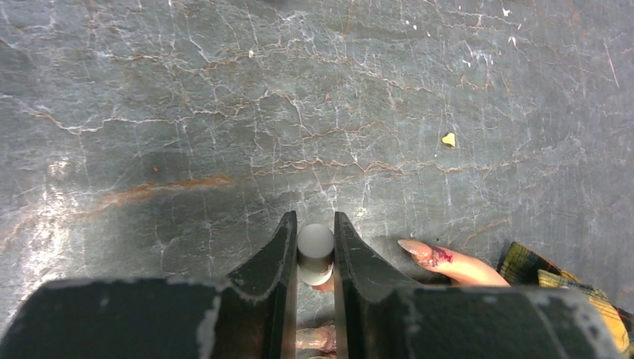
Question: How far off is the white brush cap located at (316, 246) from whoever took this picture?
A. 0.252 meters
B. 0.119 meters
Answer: B

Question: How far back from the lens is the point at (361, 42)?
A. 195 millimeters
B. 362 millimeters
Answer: A

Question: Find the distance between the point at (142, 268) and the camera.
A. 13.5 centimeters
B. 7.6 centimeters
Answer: A

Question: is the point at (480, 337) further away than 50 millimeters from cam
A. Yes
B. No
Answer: B

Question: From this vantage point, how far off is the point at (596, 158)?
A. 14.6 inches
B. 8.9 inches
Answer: A

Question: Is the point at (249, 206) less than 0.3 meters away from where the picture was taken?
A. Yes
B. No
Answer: A

